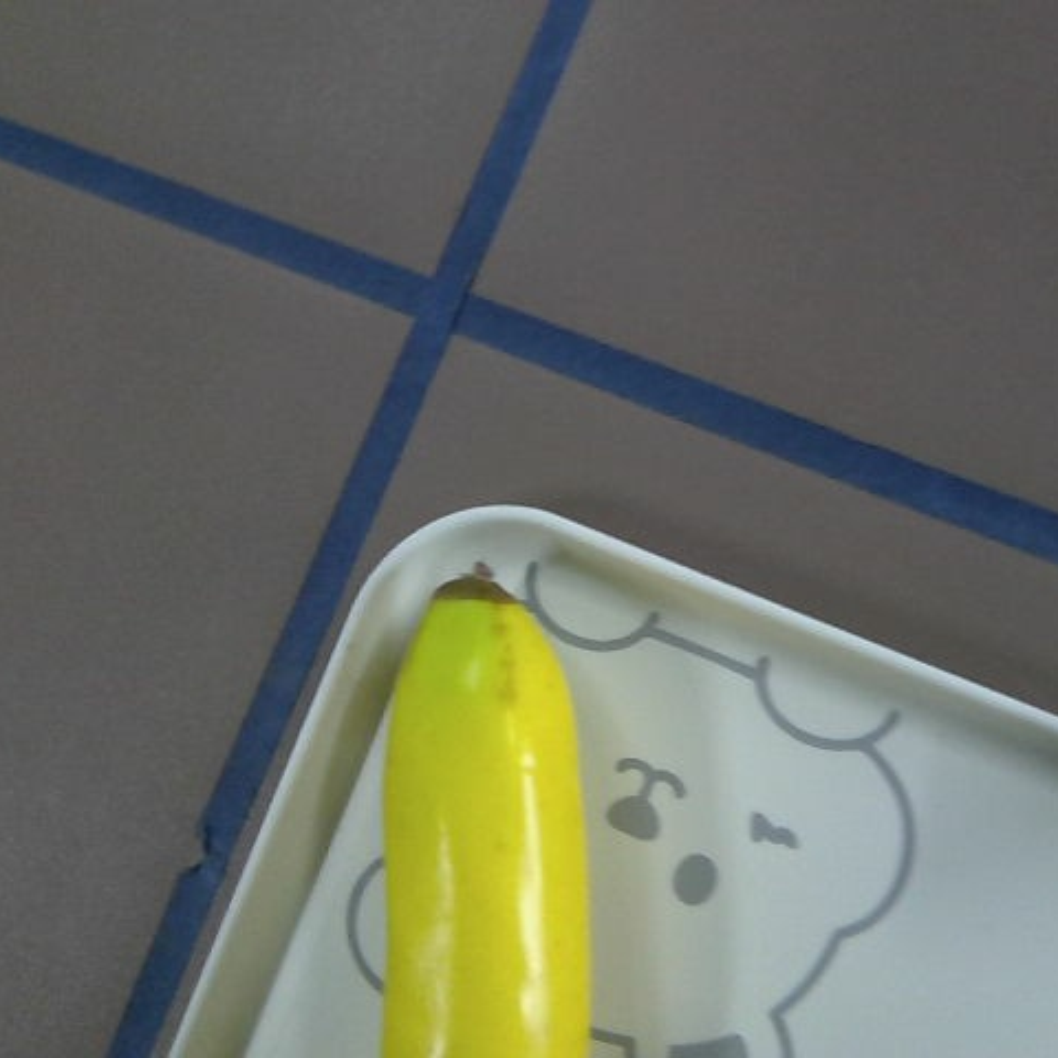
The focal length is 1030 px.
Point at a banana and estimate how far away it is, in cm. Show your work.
Location: (486, 821)
Opposite edges: (384, 811), (583, 811)
Apparent span = 583 - 384 = 199 px
Physical span ≈ 3.7 cm
Depth = focal length * physical span / apparent span = 1030 * 3.7 / 199 = 19.2 cm
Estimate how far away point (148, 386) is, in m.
0.24
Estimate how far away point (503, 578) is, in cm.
22.5
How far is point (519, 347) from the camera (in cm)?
23.2
